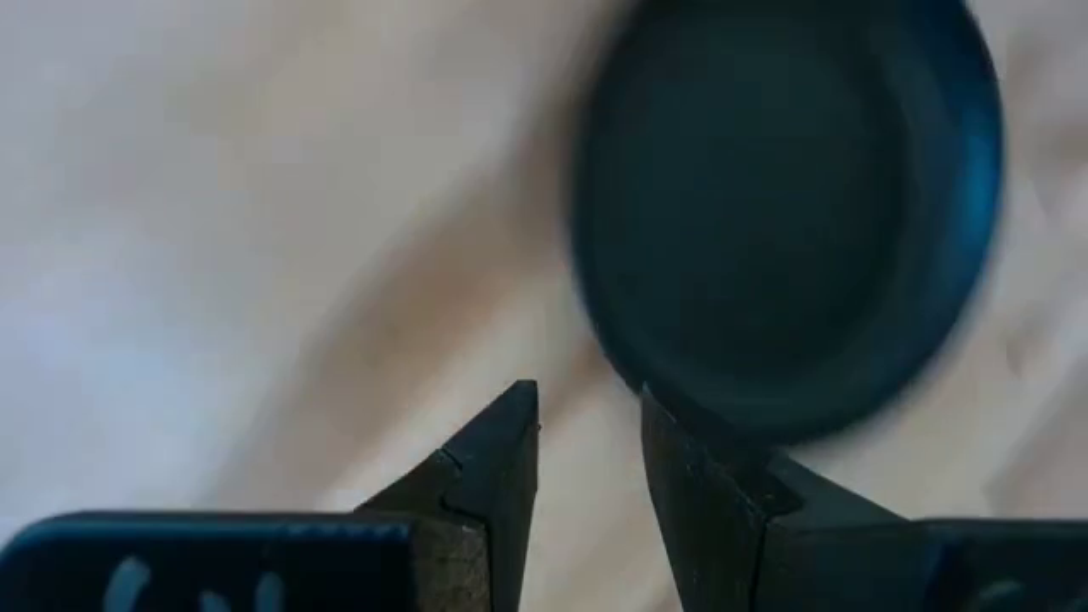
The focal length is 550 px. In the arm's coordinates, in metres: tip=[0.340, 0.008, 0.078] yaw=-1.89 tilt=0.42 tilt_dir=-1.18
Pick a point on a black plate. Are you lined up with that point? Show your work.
Black plate: pixel (784, 211)
Going straight down, the gripper lands at: (494, 345)
Offset right in the picture ≈ 0.119 m
Offset up in the picture ≈ 0.050 m
Picture right, in the arm's axes = (cos(yaw), sin(yaw)) = (cos(-1.89), sin(-1.89)) = (-0.314, -0.949)
Picture up, in the arm's axes = (-sin(yaw), cos(yaw)) = (0.949, -0.314)
Move = offset right × picture right + offset up × picture up = 0.119 × (-0.314, -0.949) + 0.050 × (0.949, -0.314) = (0.010, -0.129) m
New position = tip + move = (0.340, 0.008) + (0.010, -0.129) = (0.350, -0.121) m
Distance to move = √(0.010² + (-0.129)²) = 0.129 m
Lined up (within 0.02 m)? 0.129 ≥ 0.02, so no
